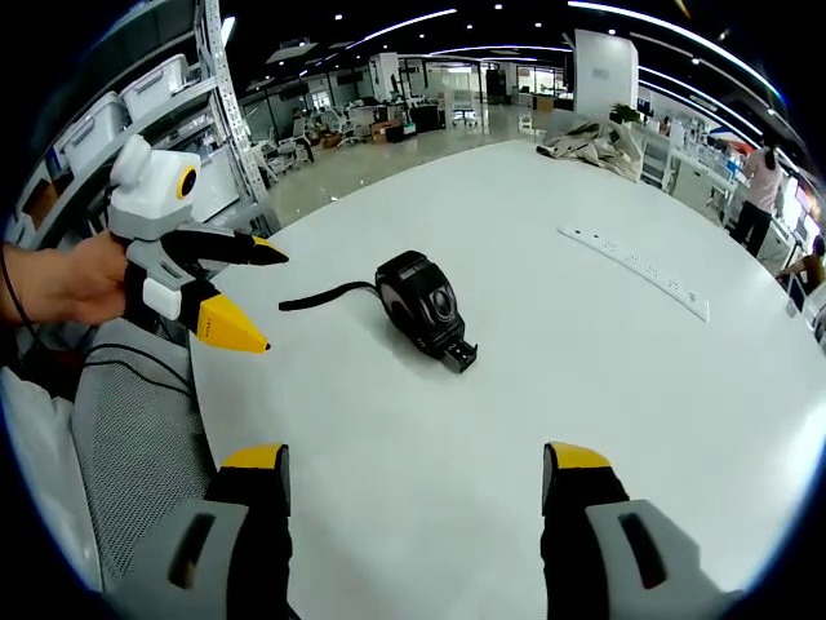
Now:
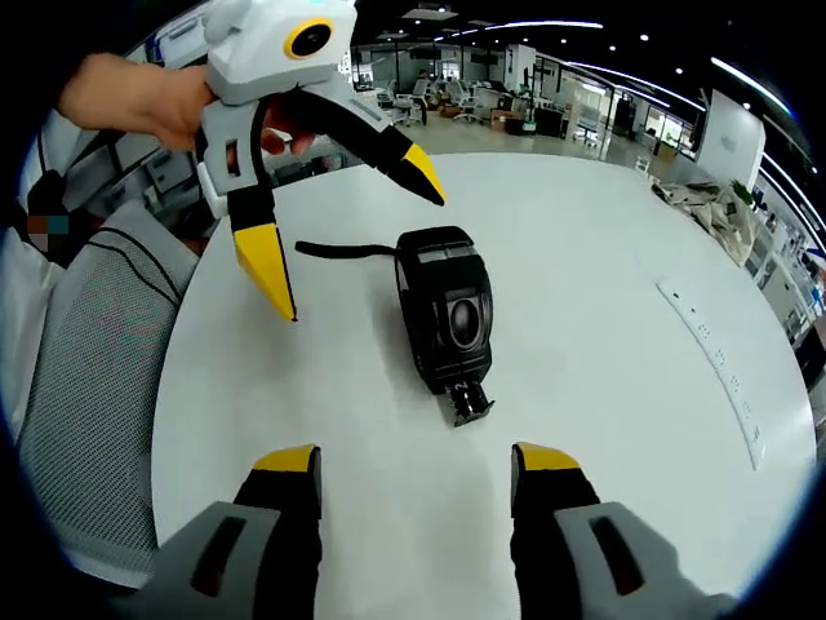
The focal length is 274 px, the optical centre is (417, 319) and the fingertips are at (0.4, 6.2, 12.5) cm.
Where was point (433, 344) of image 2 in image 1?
[428, 323]
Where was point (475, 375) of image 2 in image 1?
[458, 335]
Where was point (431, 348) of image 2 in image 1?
[428, 326]
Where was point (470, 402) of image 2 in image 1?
[463, 353]
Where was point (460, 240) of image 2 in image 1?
[419, 258]
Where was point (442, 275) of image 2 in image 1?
[419, 281]
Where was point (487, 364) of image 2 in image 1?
[462, 326]
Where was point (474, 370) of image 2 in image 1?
[456, 332]
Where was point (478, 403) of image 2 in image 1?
[468, 351]
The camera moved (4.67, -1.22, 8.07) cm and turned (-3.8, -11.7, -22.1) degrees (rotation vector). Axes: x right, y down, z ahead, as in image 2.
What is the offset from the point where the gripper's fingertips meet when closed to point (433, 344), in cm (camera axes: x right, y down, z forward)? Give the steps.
Match in image 1: (428, 323)
Lens distortion: small
Corrected for the turn = (428, 323) rotated by (3.8, 11.7, 22.1) degrees = (485, 320)
Disparity in x = 485 - 433 = 52 px
Pixels from centre = 485 - 417 = 68 px
Depth = (focal length * move right - pixels from centre * move ahead) / disparity = (274 * 4.67 - 68 * 8.07) / 52 = (1279.58 - 548.76) / 52 = 730.82 / 52 = 14.1 cm
Right of the camera = (x - centre x) * depth / focal length = (433 - 417) * 14.1 / 274 = 0.8 cm
Down from the camera = (y - centre y) * depth / focal length = (344 - 319) * 14.1 / 274 = 1.3 cm
Offset = (right, down, depth) - fingertips = (0.8, 1.3, 14.1) - (0.4, 6.2, 12.5) = (0.4, -4.9, 1.6) cm
Would closing now pinch that exact spot? no
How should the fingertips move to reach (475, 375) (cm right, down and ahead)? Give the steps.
Match in image 1: (458, 335)
Lens distortion: small
Corrected for the turn = (458, 335) rotated by (3.8, 11.7, 22.1) degrees = (510, 343)
Disparity in x = 510 - 475 = 35 px
Pixels from centre = 510 - 417 = 93 px
Depth = (focal length * move right - pixels from centre * move ahead) / disparity = (274 * 4.67 - 93 * 8.07) / 35 = (1279.58 - 750.51) / 35 = 529.07 / 35 = 15.1 cm
Right of the camera ≈ 3.3 cm
Down from the camera ≈ 3.2 cm
Offset = (right, down, depth) - fingertips = (3.3, 3.2, 15.1) - (0.4, 6.2, 12.5) = (2.9, -3.0, 2.6) cm
Would closing now pinch that exact spot? no
